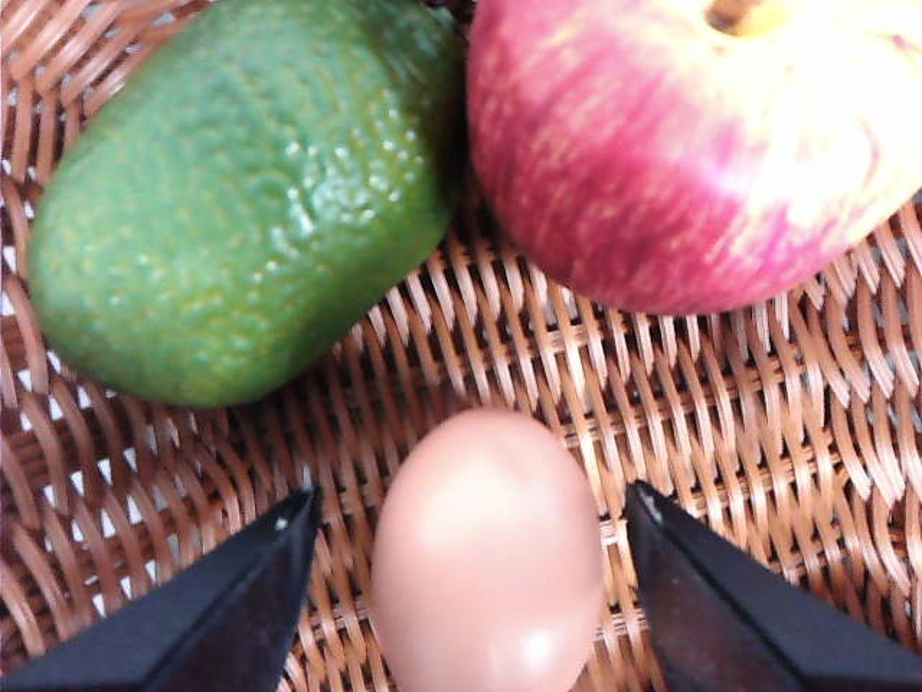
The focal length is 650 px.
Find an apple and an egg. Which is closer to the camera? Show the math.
Apple: pixel (680, 154), depth ≈ 7.5 cm
Egg: pixel (484, 604), depth ≈ 10.9 cm
Comparison: 7.5 < 10.9
Answer: apple
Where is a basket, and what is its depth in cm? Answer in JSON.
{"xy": [770, 414], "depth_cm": 14.4}
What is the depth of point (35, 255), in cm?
9.5
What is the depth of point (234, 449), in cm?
14.5
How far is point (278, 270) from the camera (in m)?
0.095
